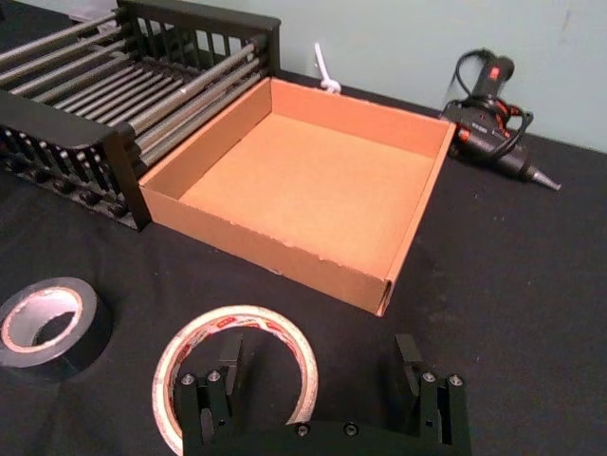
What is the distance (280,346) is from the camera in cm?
23.1

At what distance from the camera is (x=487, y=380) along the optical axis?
21.7 cm

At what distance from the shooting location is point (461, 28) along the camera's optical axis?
38.1 centimetres

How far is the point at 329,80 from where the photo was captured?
0.454 m

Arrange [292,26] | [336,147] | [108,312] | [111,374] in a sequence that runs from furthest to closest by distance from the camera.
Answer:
1. [292,26]
2. [336,147]
3. [108,312]
4. [111,374]

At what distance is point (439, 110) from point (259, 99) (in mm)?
210

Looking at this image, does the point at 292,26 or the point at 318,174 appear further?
the point at 292,26

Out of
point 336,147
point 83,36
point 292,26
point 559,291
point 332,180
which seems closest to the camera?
point 559,291

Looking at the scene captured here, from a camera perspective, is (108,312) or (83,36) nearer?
(108,312)

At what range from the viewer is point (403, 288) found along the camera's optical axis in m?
0.261

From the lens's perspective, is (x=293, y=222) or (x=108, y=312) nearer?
(x=108, y=312)

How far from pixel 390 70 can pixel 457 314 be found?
31.6 centimetres

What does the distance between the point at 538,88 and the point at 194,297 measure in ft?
1.290

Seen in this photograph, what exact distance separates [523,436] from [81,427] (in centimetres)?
23.5

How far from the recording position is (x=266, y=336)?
23.5 cm

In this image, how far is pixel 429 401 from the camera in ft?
0.479

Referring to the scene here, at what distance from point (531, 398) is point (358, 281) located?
11.7cm

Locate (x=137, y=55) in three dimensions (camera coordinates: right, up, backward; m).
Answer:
(-0.215, 0.226, -0.471)

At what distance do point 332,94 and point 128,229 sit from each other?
232 millimetres

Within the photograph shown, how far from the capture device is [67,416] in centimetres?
20.0

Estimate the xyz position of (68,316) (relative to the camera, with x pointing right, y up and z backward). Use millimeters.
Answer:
(-155, -54, -242)

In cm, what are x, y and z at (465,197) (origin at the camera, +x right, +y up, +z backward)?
(14.1, 3.2, -32.9)

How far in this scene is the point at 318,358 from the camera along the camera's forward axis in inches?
8.86
